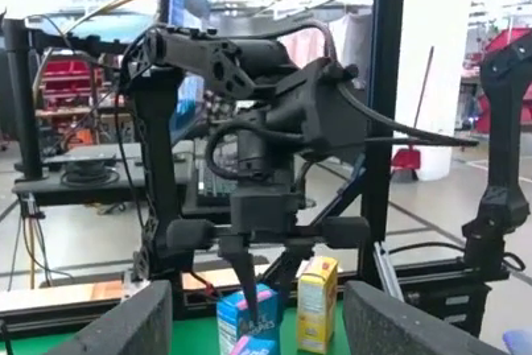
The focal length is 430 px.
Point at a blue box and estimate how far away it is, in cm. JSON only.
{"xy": [232, 308], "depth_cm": 52.2}
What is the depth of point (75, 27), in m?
1.14
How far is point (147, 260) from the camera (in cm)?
71.2
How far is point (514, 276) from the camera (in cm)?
266.3
